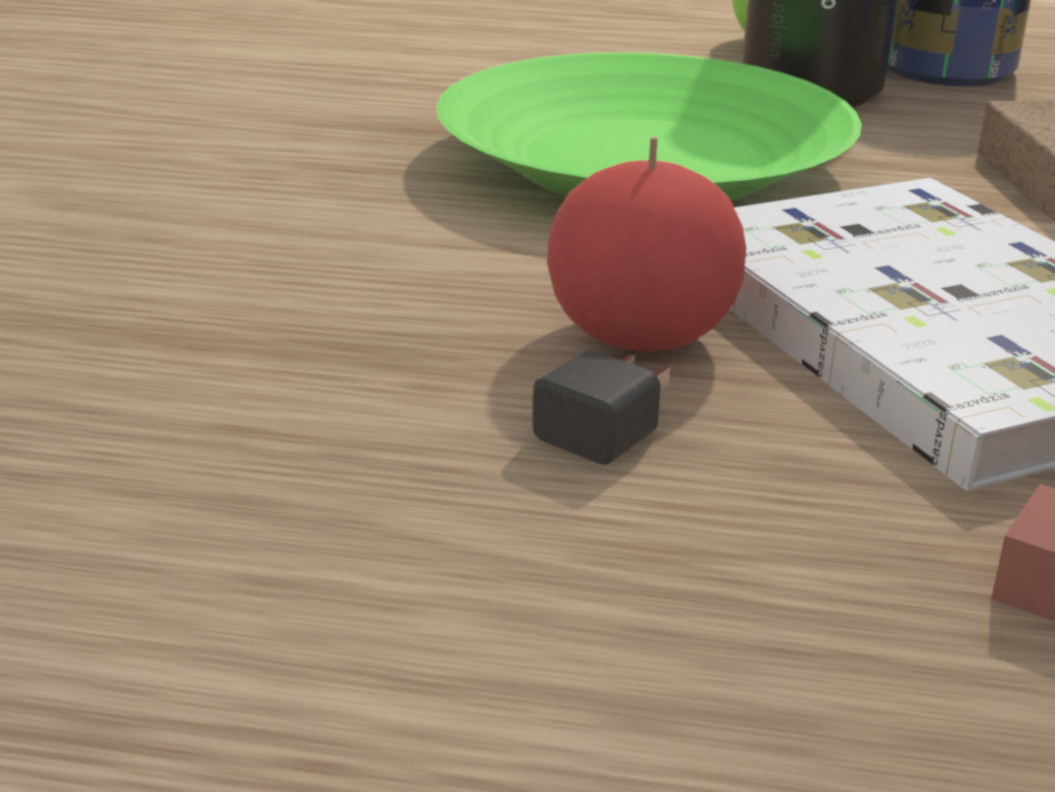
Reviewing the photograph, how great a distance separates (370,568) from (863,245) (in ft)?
0.776

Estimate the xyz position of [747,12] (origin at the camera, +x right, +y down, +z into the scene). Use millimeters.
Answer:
(110, -192, 712)

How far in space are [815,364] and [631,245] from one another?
0.244ft

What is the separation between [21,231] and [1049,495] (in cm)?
38.7

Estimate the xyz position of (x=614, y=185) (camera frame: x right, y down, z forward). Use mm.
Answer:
(27, -66, 443)

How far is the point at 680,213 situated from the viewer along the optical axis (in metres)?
0.435

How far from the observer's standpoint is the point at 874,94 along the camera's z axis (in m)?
0.707

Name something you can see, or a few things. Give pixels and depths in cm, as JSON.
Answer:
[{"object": "charger", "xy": [597, 405], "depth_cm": 39.7}, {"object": "book", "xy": [915, 319], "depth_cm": 45.2}]

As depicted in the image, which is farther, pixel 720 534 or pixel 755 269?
pixel 755 269

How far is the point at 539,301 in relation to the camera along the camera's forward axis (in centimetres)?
50.2

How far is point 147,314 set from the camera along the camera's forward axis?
48.6 centimetres

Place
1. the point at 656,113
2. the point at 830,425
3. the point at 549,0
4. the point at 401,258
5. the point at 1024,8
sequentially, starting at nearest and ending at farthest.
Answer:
the point at 830,425, the point at 401,258, the point at 656,113, the point at 1024,8, the point at 549,0

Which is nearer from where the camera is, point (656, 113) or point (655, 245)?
point (655, 245)

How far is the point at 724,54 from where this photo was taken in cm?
79.2

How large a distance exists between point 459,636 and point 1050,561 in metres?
0.143

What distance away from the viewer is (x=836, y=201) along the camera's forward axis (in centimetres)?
54.2

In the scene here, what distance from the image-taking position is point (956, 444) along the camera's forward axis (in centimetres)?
39.8

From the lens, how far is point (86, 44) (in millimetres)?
782
